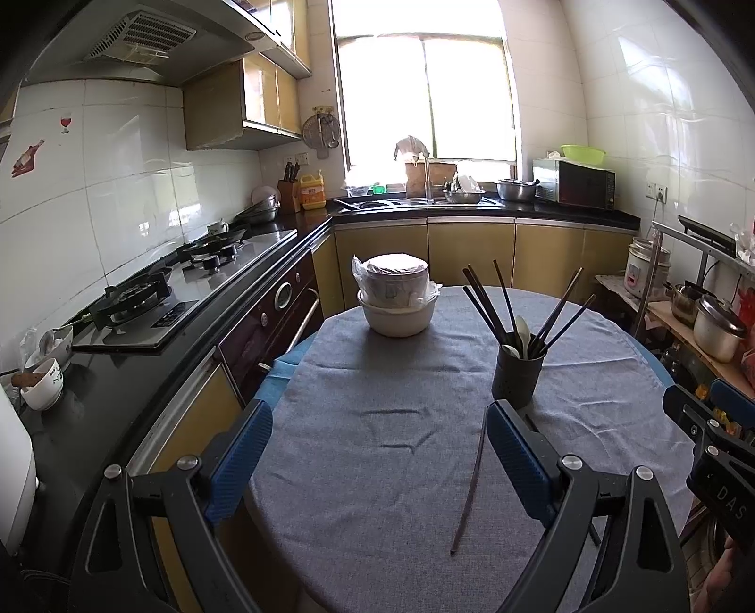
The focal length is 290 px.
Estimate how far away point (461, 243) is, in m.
1.232
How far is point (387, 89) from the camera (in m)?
1.362
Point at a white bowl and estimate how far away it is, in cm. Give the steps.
Pixel: (389, 322)
Endpoints: (363, 313), (431, 317)
Size in the image = sqrt((431 - 363)**2 + (317 - 313)**2) = 68 px
Physical size ~ 14.6 cm
Distance from the camera = focal length * physical size / size in the image = 290 * 14.6 / 68 = 62.3 cm
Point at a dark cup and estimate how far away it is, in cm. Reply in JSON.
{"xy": [515, 377], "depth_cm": 39.1}
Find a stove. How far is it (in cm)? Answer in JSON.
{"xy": [140, 313], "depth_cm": 45.8}
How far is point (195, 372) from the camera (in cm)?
36.6
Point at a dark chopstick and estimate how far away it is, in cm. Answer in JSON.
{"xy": [501, 341], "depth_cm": 39.4}
